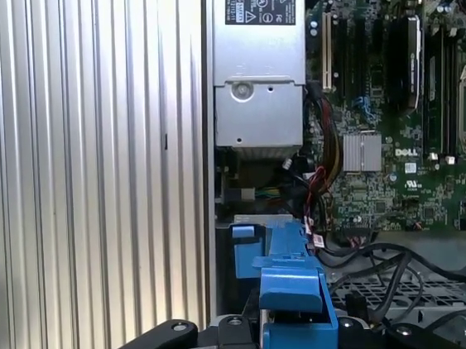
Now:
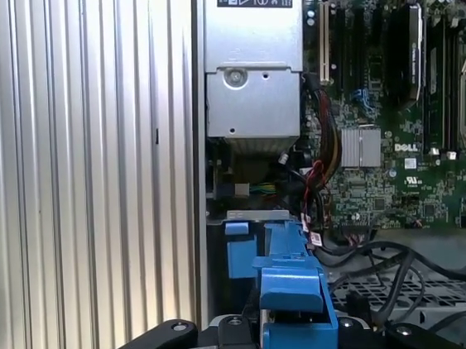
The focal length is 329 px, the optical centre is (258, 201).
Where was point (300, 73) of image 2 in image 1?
[302, 85]
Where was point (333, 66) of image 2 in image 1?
[336, 74]
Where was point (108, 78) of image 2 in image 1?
[119, 87]
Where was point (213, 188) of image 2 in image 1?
[221, 194]
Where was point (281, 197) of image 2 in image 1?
[285, 200]
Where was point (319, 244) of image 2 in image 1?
[322, 245]
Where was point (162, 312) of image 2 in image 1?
[171, 311]
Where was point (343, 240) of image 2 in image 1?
[345, 241]
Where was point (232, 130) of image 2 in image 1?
[239, 140]
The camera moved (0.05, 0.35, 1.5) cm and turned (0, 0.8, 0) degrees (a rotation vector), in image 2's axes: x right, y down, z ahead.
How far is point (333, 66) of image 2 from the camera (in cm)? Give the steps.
In image 1: (336, 74)
Lens distortion: small
With the camera's turn undone = (336, 74) rotated by (0, -0.8, 0) degrees = (331, 74)
Disparity in y = 74 − 66 = 8 px, too small to triangulate
Depth by eye ≈ 35.5 cm
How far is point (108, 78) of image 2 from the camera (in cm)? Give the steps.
In image 1: (119, 87)
Lens distortion: small
With the camera's turn undone = (119, 87) rotated by (0, -0.8, 0) degrees = (114, 86)
Disparity in y = 86 − 78 = 8 px, too small to triangulate
Depth by eye ≈ 37.3 cm
